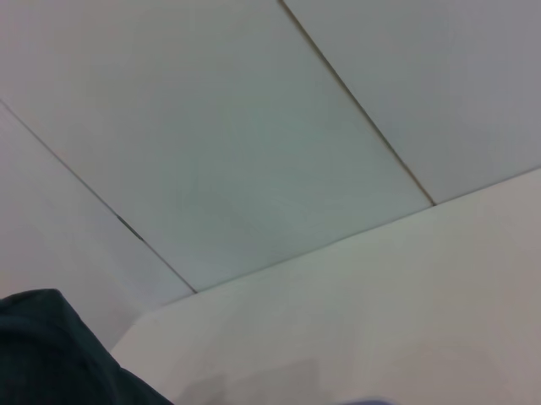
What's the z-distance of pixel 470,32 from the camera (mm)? 319 mm.
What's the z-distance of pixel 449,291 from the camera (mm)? 330 mm.
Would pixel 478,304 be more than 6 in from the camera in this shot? Yes.
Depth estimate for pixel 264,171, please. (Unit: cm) 46.7 cm.
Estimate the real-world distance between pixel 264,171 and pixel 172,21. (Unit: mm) 148 mm.
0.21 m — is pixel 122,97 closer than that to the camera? No.
